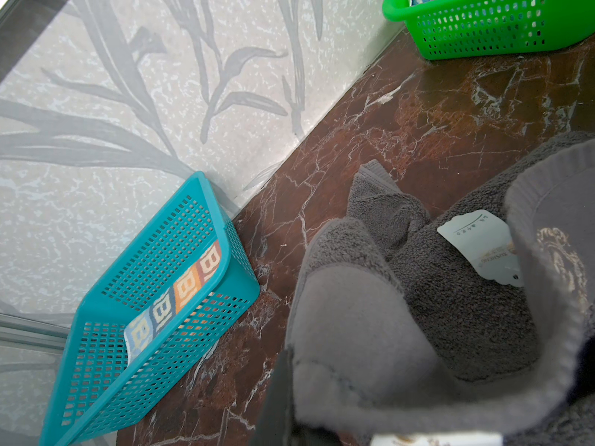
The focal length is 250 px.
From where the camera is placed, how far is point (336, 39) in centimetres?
47.8

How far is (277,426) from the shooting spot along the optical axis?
0.200 ft

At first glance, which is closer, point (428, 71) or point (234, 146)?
point (428, 71)

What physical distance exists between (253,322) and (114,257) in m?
0.325

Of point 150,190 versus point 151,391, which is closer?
point 151,391

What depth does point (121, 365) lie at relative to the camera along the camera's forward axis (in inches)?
17.40

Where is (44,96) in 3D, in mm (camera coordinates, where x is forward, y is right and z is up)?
(339, -344, 161)

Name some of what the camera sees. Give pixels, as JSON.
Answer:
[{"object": "grey cloth", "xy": [443, 309]}]

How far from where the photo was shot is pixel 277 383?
0.076m

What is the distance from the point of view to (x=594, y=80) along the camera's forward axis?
0.802 feet

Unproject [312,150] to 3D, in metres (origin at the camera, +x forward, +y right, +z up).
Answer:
(0.462, 0.029, 0.125)

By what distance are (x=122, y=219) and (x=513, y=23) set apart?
61.6 cm

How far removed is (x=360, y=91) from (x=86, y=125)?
1.470 feet

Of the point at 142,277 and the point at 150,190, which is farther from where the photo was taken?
the point at 142,277

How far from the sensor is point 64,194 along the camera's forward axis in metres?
0.399

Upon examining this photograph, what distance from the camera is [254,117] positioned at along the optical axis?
47.7 cm

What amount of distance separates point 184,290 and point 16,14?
399 millimetres

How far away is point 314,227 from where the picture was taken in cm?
36.8
